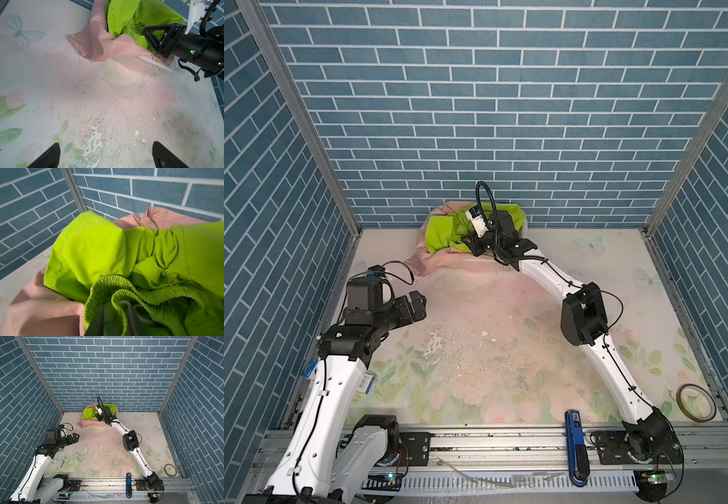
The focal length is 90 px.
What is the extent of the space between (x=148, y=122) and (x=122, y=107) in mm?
123

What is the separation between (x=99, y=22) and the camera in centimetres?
28.1

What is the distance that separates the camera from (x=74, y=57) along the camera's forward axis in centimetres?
33.1

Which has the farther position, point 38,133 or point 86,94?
point 86,94

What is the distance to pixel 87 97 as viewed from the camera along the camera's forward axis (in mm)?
302

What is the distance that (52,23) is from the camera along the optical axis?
344 millimetres

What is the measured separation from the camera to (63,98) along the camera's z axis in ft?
0.89

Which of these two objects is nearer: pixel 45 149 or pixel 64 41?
pixel 45 149

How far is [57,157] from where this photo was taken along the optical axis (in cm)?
7.7

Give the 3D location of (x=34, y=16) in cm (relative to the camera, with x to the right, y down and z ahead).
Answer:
(-26.8, -21.7, 32.5)

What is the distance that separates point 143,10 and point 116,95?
307 mm

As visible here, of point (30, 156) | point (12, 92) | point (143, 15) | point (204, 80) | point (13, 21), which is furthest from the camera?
point (204, 80)

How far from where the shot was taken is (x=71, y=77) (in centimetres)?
30.3

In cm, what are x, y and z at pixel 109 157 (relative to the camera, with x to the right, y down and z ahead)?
(-0.8, 20.5, 26.8)

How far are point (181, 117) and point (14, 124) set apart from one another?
620 mm

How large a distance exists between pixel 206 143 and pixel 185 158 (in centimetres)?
18.6

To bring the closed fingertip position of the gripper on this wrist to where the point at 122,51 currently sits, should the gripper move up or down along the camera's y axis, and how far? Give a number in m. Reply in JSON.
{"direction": "up", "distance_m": 0.138}

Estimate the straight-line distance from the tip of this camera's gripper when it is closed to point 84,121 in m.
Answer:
0.20

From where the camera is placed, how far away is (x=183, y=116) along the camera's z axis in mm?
466

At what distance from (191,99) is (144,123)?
14.43 inches

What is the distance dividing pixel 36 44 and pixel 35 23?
80 millimetres

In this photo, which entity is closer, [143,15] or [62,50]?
[62,50]

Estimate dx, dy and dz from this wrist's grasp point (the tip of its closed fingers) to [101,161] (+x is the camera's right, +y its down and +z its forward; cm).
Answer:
(-2.3, 15.1, 16.5)

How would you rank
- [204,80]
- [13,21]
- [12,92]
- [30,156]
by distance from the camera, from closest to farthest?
[30,156], [12,92], [13,21], [204,80]

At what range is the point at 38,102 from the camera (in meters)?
0.24

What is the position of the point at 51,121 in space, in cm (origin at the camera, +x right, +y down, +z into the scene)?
(-16.4, 9.4, 23.8)

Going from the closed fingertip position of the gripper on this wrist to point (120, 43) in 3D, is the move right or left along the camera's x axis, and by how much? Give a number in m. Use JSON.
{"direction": "right", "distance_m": 0.028}
